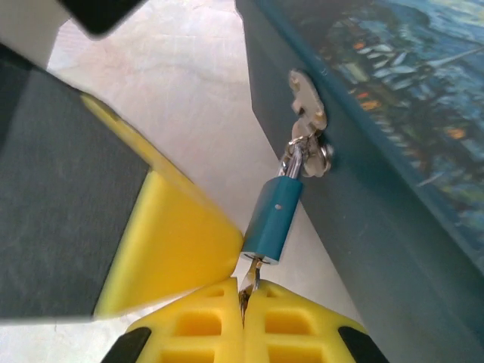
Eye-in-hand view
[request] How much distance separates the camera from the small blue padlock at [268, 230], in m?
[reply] About 0.082 m
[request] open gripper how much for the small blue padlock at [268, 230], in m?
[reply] About 0.012 m
